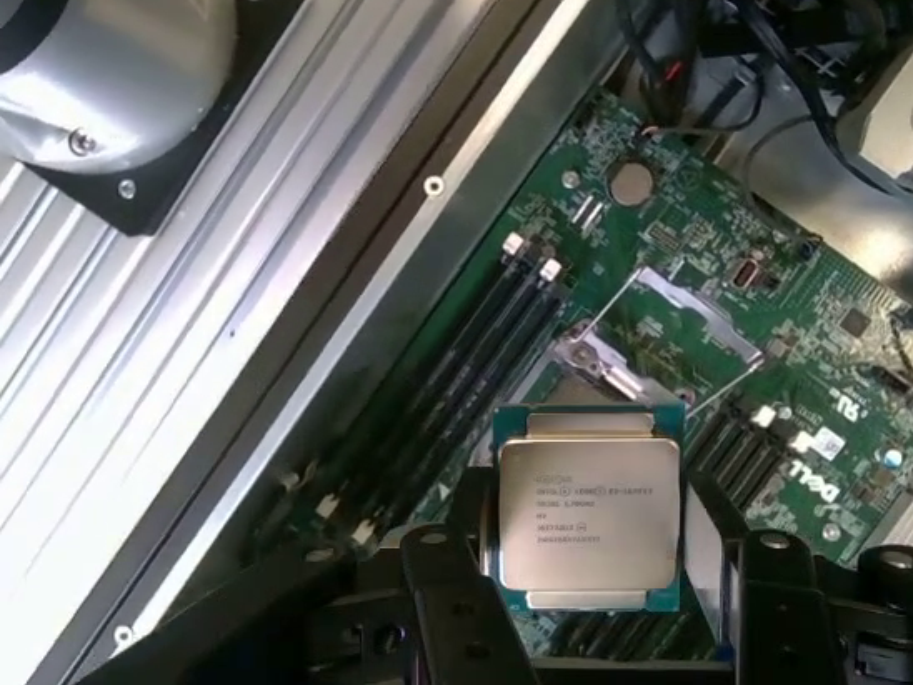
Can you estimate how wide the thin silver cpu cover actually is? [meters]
Roughly 0.037 m
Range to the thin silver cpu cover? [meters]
Roughly 0.137 m
